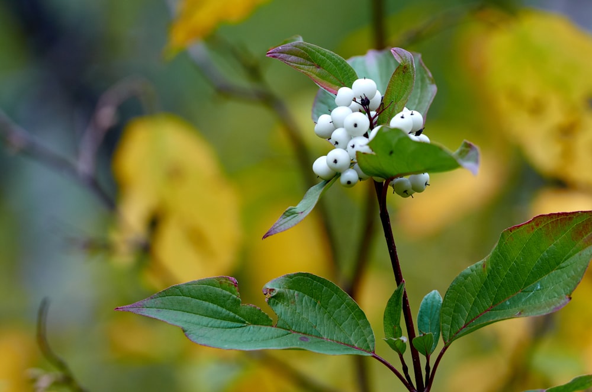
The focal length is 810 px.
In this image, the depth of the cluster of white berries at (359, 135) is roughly 23.6 centimetres.
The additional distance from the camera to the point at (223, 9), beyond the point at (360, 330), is 8.6 centimetres.
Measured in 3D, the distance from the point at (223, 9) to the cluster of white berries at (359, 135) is 11.9 centimetres.
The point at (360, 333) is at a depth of 24.2 centimetres.
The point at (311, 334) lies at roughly 23.9 centimetres from the camera.
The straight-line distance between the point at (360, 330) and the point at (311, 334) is 1.5 centimetres.
